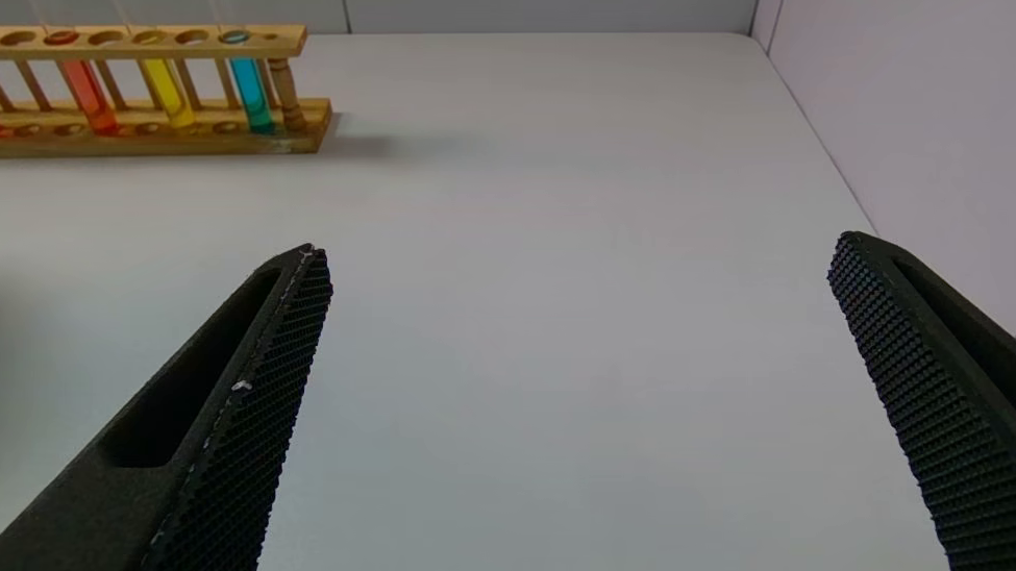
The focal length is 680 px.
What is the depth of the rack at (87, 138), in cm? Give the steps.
Real span ~ 9.4 cm
Edges: (95, 25), (95, 157)
Span in the image = 157 - 25 = 132 px
Distance = focal length * real span / span in the image = 680 * 9.4 / 132 = 48.4 cm
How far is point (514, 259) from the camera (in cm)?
43.1
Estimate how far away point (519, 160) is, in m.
0.531
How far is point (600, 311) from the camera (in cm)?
39.5
